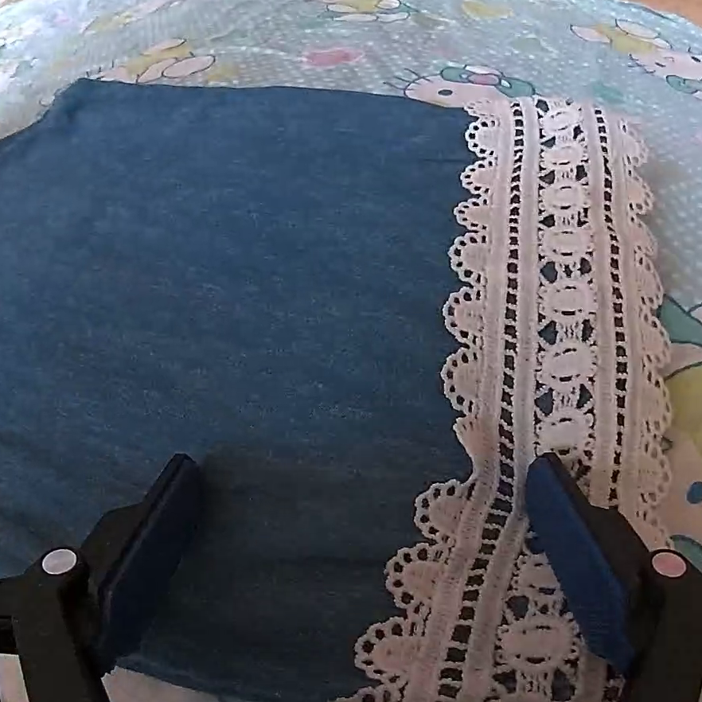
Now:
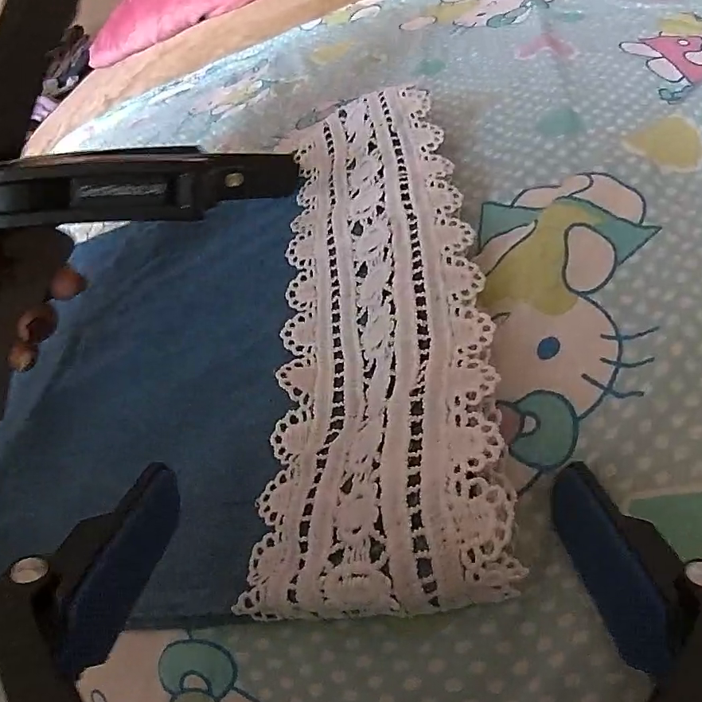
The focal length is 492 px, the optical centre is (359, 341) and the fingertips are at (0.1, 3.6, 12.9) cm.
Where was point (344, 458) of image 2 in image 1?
[511, 568]
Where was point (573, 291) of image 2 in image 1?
out of view
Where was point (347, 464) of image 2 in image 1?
[515, 578]
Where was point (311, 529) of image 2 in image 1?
[472, 638]
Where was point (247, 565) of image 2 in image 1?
[354, 646]
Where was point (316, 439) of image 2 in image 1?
[475, 531]
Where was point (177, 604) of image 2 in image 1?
[232, 672]
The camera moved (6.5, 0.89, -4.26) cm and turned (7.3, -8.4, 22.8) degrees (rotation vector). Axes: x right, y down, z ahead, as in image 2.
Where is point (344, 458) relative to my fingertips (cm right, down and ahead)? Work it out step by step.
Same point in image 1: (511, 568)
Lens distortion: noticeable, but triangulation still works here
Without the rotation = (511, 568) rotated by (-7.3, 8.4, -22.8) degrees = (709, 563)
Parallax in x = 709 - 344 = 365 px
Pixels from centre = 709 - 359 = 350 px
Depth = (focal length × move right - pixels from centre × move ahead) / parallax = (492 × 6.5 - 350 × (-4.26)) / 365 = (3198 - (-1491)) / 365 = 4689 / 365 = 12.8 cm
Right of the camera = (x - centre x) × depth / focal length = (344 - 359) × 12.8 / 492 = -0.4 cm
Down from the camera = (y - centre y) × depth / focal length = (458 - 341) × 12.8 / 492 = 3.0 cm
From the fingertips = (right, down, depth) - fingertips = (-0.4, 3.0, 12.8) - (0.1, 3.6, 12.9) = (-0.5, -0.6, -0.1) cm
Is that point where the fingertips would close? yes
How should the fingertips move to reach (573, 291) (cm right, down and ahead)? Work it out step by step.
Same point in image 1: out of view, so can't triangulate
Depth by eye ≈ 13.4 cm
Right of the camera ≈ 6.3 cm
Down from the camera ≈ -1.4 cm
From the fingertips = (right, down, depth) - fingertips = (6.3, -1.4, 13.4) - (0.1, 3.6, 12.9) = (6.2, -5.0, 0.5) cm
Is that point where the fingertips would close? no
